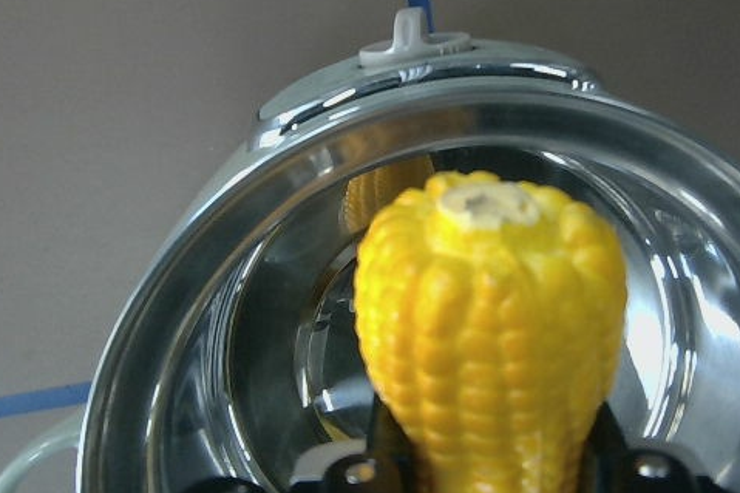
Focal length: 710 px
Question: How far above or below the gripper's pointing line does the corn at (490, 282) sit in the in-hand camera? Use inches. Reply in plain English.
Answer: It's 1.6 inches up.

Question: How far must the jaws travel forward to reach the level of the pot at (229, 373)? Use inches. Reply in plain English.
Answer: Approx. 4.3 inches.

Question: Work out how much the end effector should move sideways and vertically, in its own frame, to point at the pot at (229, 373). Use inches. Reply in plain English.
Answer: The gripper should go 3.5 inches left and 1.5 inches down.

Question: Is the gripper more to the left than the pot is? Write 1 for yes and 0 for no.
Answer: 0

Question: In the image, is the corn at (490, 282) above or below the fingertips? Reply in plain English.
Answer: In the image, the corn at (490, 282) is above the fingertips.

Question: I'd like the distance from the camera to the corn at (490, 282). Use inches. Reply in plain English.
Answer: Maybe 4.5 inches.

